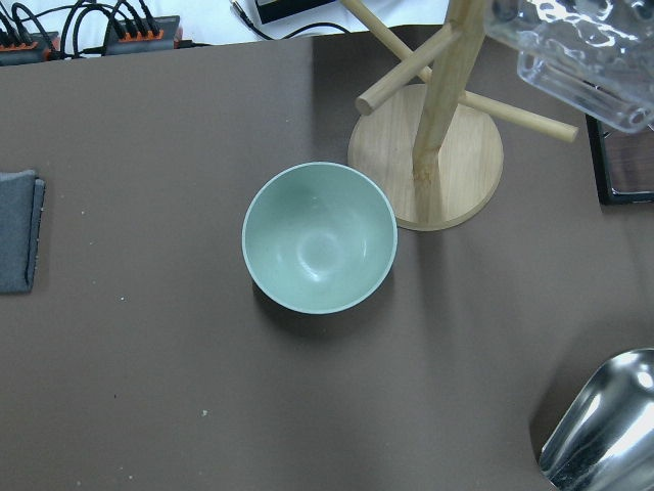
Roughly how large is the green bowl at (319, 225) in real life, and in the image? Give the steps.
Real size ≈ 13.5 cm
Edges: (242, 237), (396, 237)
Size in the image = 396 - 242 = 154 px
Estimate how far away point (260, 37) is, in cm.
64.1
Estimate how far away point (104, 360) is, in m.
0.46
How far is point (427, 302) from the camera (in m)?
0.45
